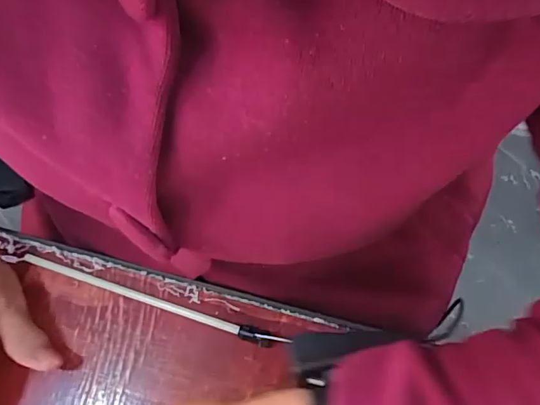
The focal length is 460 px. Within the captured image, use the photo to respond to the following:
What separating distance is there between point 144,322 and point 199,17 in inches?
9.73

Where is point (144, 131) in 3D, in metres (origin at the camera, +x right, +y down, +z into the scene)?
(-0.048, -0.027, 0.177)

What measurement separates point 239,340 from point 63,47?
224mm

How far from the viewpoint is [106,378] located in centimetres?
32.6

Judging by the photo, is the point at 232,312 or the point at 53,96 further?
the point at 232,312

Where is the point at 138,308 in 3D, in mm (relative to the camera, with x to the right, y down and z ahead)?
(-98, 79, 345)

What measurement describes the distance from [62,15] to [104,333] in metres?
0.239

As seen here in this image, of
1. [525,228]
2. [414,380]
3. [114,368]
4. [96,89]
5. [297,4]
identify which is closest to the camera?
[297,4]

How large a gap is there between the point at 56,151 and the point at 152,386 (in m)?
0.192

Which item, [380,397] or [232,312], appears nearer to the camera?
[380,397]

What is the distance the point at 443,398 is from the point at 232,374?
0.539ft

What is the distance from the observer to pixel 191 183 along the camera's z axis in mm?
191

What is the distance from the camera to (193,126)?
17.2cm

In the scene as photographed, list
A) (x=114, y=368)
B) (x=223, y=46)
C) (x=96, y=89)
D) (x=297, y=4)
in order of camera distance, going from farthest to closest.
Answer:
1. (x=114, y=368)
2. (x=96, y=89)
3. (x=223, y=46)
4. (x=297, y=4)

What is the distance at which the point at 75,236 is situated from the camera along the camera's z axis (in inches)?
14.96

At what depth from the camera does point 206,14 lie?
154 mm

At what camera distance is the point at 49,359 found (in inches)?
12.23

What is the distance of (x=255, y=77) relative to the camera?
151 mm

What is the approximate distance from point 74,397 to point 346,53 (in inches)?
11.97

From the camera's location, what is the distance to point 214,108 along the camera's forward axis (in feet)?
0.540

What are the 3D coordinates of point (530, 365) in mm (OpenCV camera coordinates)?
(110, 69, 187)

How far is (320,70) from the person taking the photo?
139 millimetres

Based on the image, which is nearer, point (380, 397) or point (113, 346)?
point (380, 397)
